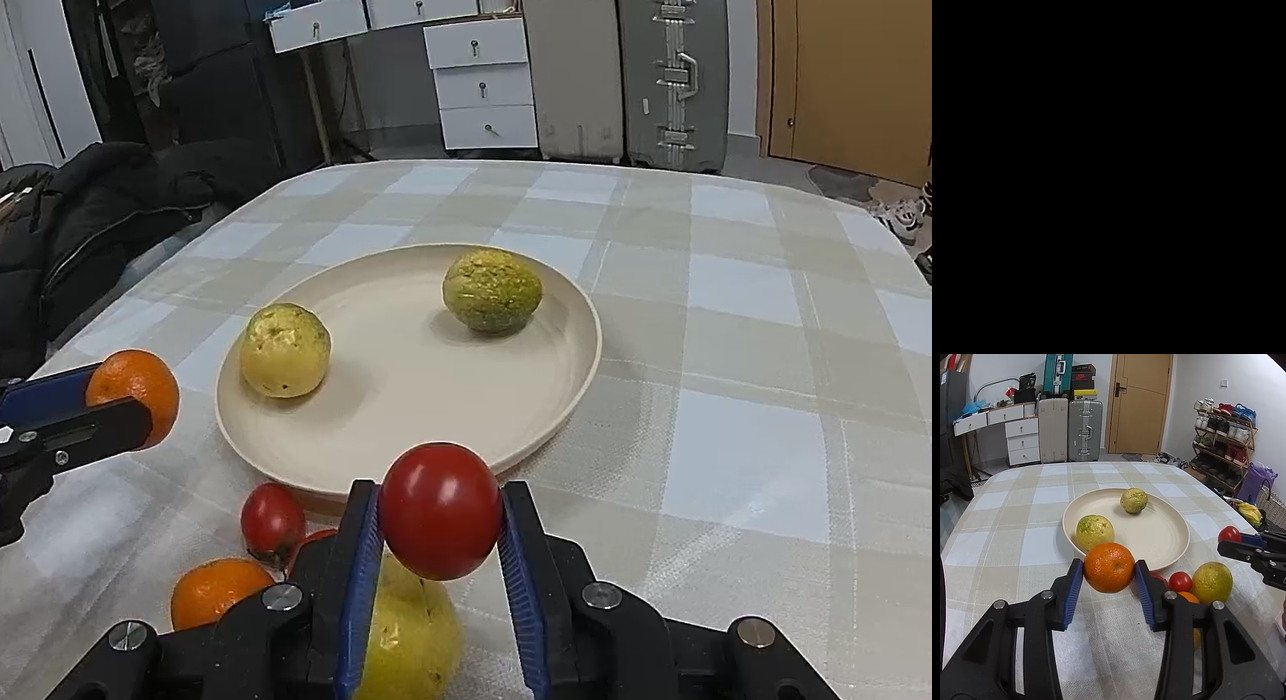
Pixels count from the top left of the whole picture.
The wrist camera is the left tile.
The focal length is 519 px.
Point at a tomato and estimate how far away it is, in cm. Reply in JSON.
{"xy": [441, 520], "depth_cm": 10.7}
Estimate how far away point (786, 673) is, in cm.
5.3
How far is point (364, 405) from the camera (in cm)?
26.3
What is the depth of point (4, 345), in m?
0.553
